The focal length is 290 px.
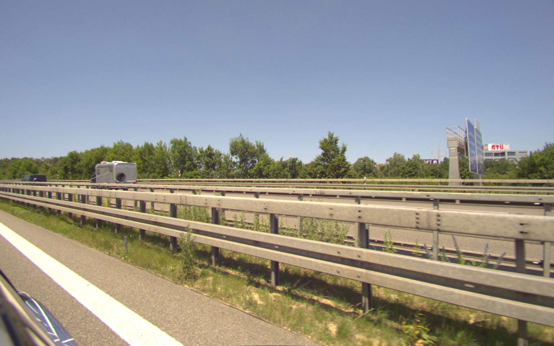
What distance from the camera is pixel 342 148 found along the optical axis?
28.1 meters

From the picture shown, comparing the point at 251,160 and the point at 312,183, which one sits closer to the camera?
the point at 312,183

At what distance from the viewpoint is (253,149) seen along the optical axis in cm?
3510

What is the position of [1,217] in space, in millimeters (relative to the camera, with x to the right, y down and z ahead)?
(-10667, 1732, 11342)

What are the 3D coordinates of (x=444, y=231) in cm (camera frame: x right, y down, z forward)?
(151, 50, 252)

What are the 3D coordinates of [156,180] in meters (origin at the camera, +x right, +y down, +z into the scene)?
(-16.98, 1.13, 42.16)

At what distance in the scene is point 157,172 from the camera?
4672 centimetres

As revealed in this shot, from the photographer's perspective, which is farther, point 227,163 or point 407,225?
point 227,163

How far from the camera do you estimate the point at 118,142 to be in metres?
60.7

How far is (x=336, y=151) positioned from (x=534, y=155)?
882 inches

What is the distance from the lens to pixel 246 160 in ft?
124

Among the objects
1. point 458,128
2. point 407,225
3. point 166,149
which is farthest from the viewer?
point 166,149

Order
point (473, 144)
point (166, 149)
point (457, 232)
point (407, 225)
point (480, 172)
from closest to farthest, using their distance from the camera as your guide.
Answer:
1. point (457, 232)
2. point (407, 225)
3. point (473, 144)
4. point (480, 172)
5. point (166, 149)

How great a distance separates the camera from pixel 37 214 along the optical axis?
459 inches

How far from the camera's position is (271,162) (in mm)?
33999

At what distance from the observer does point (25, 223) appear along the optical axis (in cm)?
955

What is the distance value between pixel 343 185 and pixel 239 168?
58.0 ft

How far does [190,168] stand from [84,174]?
113 ft

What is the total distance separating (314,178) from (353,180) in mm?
6627

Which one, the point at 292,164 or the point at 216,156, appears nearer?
the point at 292,164

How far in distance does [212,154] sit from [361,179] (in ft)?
79.6

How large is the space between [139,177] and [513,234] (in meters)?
28.1

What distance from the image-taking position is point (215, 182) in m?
39.7
